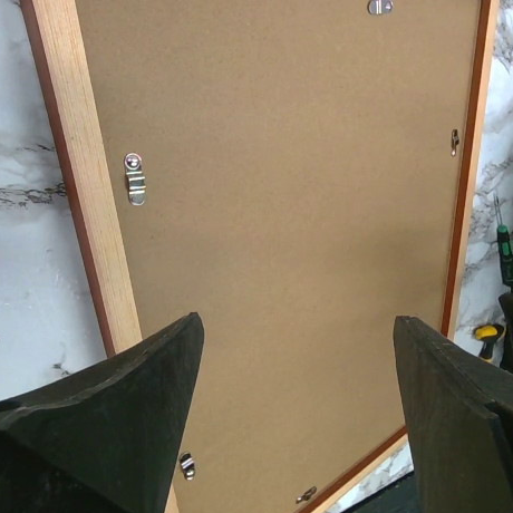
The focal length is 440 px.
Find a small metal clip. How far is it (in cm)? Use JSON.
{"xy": [132, 162], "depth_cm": 20.0}
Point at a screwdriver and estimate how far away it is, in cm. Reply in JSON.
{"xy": [509, 276], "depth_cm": 55.1}
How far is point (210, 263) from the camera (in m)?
0.249
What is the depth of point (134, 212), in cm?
20.9
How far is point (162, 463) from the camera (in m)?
0.107
